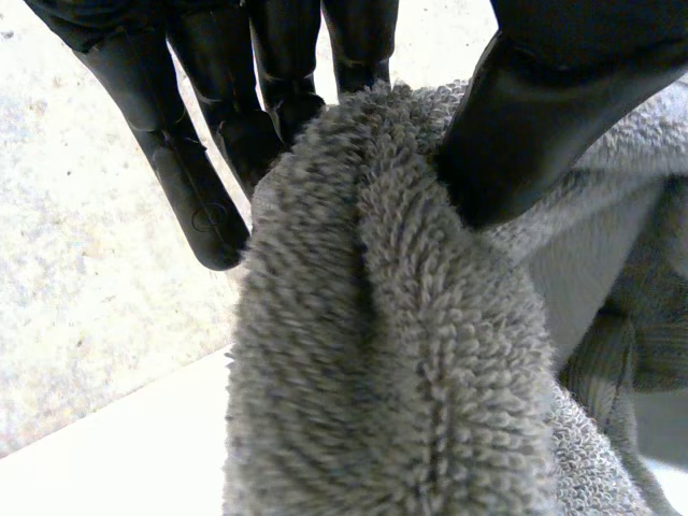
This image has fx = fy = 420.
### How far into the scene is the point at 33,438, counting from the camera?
550 mm

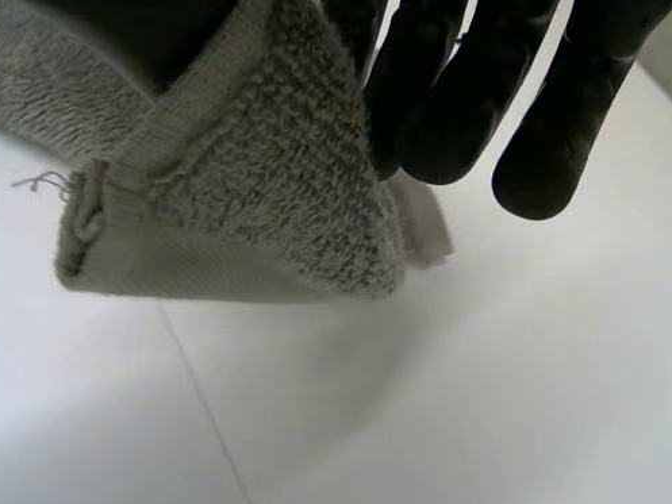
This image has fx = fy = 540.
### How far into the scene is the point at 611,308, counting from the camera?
309 mm

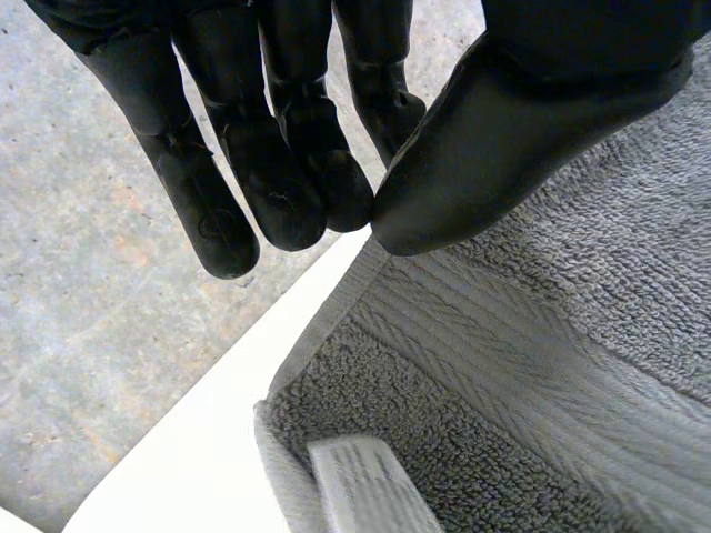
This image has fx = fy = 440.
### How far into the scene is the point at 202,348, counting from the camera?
495 mm

